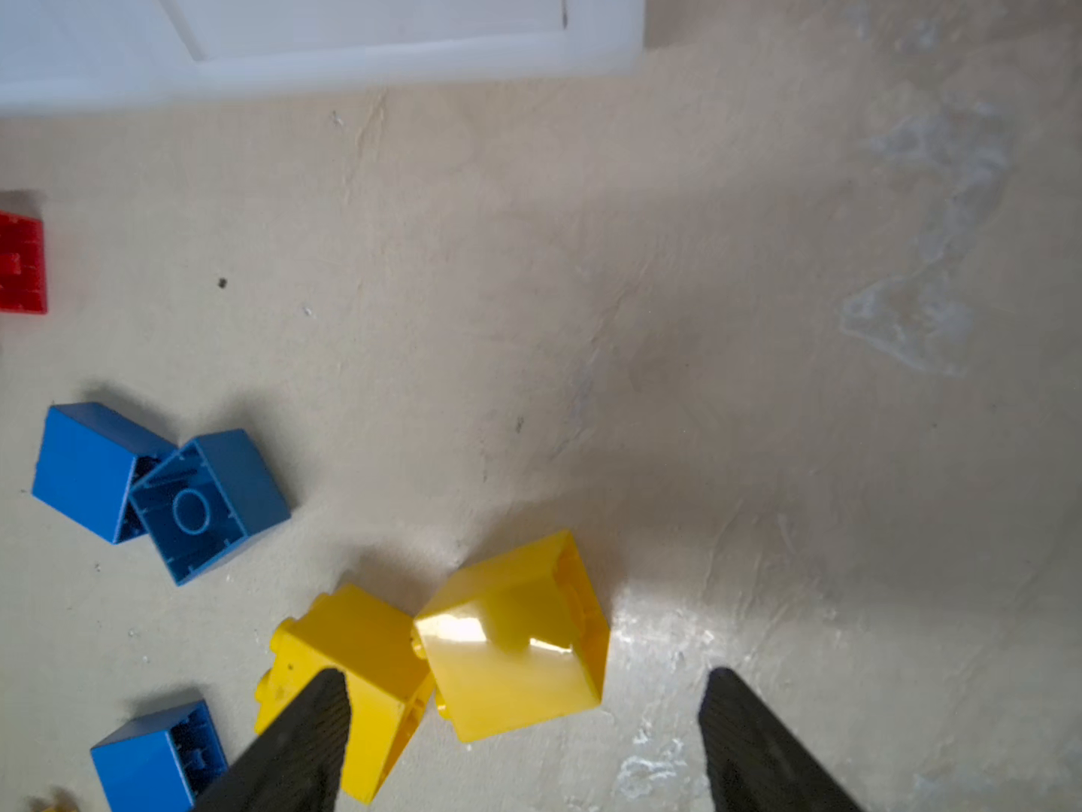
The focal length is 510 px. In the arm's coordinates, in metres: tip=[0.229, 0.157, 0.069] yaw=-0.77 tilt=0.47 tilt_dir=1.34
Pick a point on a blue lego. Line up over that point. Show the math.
Blue lego: at (100, 451)
Spot straight below the gripper: (547, 636)
Error right in the picture ≈ -0.151 m
Error up in the picture ≈ 0.033 m
Picture right, in the arm's axes = (cos(yaw), sin(yaw)) = (cos(-0.77), sin(-0.77)) = (0.718, -0.696)
Picture up, in the arm's axes = (-sin(yaw), cos(yaw)) = (0.696, 0.718)
Move = error right · picture right + error up · picture up = -0.151 · (0.718, -0.696) + 0.033 · (0.696, 0.718) = (-0.085, 0.129) m
Target = tip + move = (0.229, 0.157) + (-0.085, 0.129) = (0.144, 0.286) m
Distance to move = √((-0.085)² + 0.129²) = 0.154 m
Lined up to begin with (within 0.02 m)? 0.154 ≥ 0.02, so no
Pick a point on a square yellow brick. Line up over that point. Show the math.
Square yellow brick: at (511, 630)
Spot straight below the gripper: (547, 636)
Error right in the picture ≈ -0.008 m
Error up in the picture ≈ 0.000 m
Picture right, in the arm's axes = (cos(yaw), sin(yaw)) = (cos(-0.77), sin(-0.77)) = (0.718, -0.696)
Picture up, in the arm's axes = (-sin(yaw), cos(yaw)) = (0.696, 0.718)
Move = error right · picture right + error up · picture up = -0.008 · (0.718, -0.696) + 0.000 · (0.696, 0.718) = (-0.006, 0.006) m
Target = tip + move = (0.229, 0.157) + (-0.006, 0.006) = (0.223, 0.163) m
Distance to move = √((-0.006)² + 0.006²) = 0.008 m
Lined up to begin with (within 0.02 m)? 0.008 < 0.02, so yes
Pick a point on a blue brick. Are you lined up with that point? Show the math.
Blue brick: at (160, 761)
Spot straight below the gripper: (547, 636)
Error right in the picture ≈ -0.137 m
Error up in the picture ≈ -0.066 m
Picture right, in the arm's axes = (cos(yaw), sin(yaw)) = (cos(-0.77), sin(-0.77)) = (0.718, -0.696)
Picture up, in the arm's axes = (-sin(yaw), cos(yaw)) = (0.696, 0.718)
Move = error right · picture right + error up · picture up = -0.137 · (0.718, -0.696) + (-0.066) · (0.696, 0.718) = (-0.144, 0.048) m
Target = tip + move = (0.229, 0.157) + (-0.144, 0.048) = (0.085, 0.205) m
Distance to move = √((-0.144)² + 0.048²) = 0.152 m
Lined up (within 0.02 m)? 0.152 ≥ 0.02, so no
